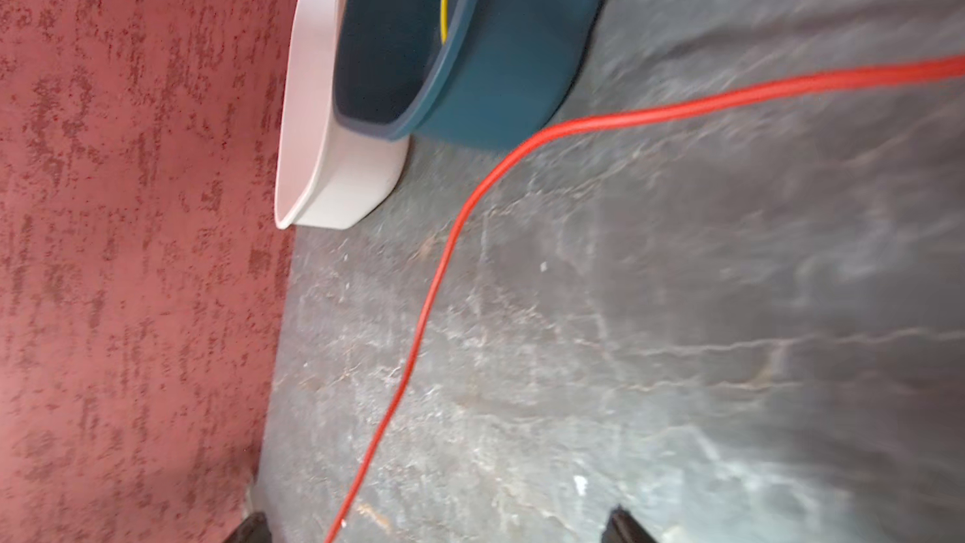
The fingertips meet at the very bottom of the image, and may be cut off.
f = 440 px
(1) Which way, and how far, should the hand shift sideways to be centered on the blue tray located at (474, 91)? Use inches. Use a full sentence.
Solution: Compared with the fingertips, the blue tray located at (474, 91) sits off to the side by 0.7 inches to the right.
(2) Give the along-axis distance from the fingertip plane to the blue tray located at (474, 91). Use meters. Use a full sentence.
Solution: Looking down the gripper's axis, the fingertips are behind the blue tray located at (474, 91) by 0.113 meters.
